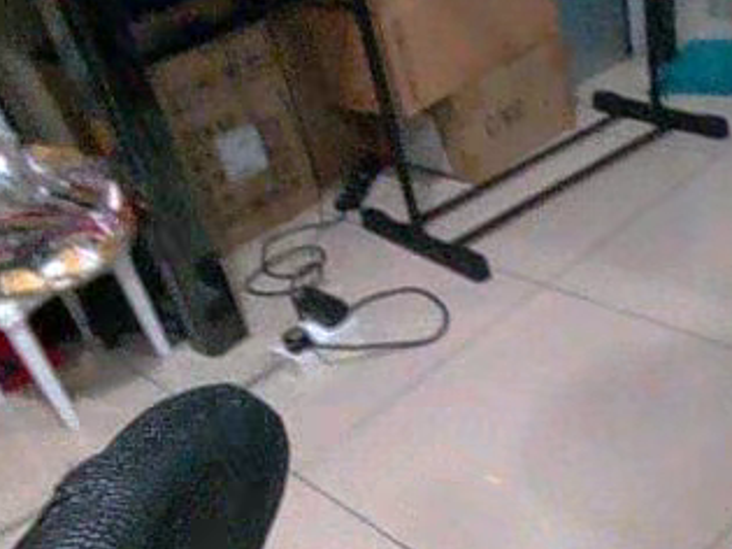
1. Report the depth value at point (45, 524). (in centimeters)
7.4
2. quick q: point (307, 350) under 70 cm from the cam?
no
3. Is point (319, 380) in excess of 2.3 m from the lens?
no
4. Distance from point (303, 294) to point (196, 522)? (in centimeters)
154.7
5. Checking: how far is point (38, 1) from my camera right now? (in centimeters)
140.8
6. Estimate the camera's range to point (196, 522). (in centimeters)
7.6
